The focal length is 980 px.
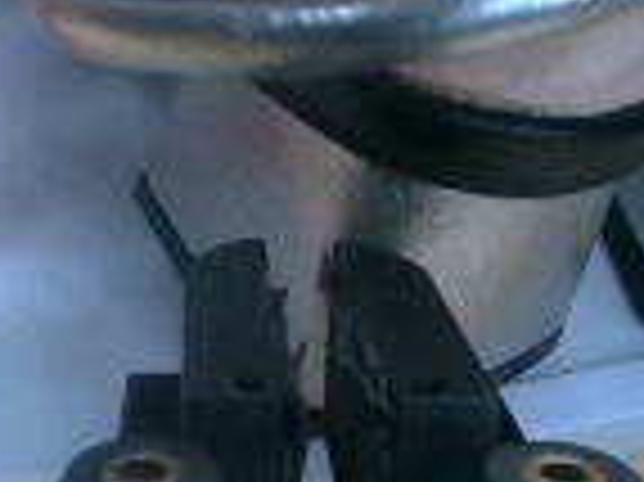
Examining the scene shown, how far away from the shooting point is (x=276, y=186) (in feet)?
0.34

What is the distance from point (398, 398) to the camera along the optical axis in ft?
0.26

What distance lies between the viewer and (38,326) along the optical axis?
13.3 cm

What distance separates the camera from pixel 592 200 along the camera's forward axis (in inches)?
4.60

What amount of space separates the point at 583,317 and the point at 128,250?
7.2cm

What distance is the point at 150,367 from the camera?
13.3cm

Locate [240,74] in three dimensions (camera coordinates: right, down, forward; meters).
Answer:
(-0.007, -0.014, 0.084)

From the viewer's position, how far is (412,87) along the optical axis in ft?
0.32

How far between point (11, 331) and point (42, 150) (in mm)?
36

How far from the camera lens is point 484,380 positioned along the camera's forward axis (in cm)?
8.0

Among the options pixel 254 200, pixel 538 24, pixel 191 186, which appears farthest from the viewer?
pixel 191 186

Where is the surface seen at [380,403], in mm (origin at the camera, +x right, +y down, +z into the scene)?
(5, 14, 82)

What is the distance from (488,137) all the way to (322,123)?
1.7 centimetres

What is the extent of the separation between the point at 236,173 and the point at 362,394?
0.116 ft

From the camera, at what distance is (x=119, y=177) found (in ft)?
0.51

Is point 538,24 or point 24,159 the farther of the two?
point 24,159

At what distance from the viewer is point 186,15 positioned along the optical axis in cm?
8.2

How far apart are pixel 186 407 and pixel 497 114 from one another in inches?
1.71

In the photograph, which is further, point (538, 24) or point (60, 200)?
point (60, 200)

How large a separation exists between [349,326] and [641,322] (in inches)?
3.24

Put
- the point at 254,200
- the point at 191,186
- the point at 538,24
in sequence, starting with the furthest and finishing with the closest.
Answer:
the point at 191,186 → the point at 254,200 → the point at 538,24

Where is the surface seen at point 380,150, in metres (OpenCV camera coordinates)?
(0.006, -0.009, 0.103)
